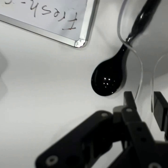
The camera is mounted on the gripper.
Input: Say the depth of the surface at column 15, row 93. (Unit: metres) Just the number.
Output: 0.430
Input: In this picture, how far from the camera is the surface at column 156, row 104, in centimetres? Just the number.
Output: 14.5
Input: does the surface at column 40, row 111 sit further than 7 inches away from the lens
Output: Yes.
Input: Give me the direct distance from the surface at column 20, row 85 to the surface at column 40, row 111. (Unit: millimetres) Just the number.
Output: 76
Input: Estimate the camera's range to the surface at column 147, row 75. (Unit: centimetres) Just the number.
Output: 30.3
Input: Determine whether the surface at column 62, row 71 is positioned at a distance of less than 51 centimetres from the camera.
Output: Yes.
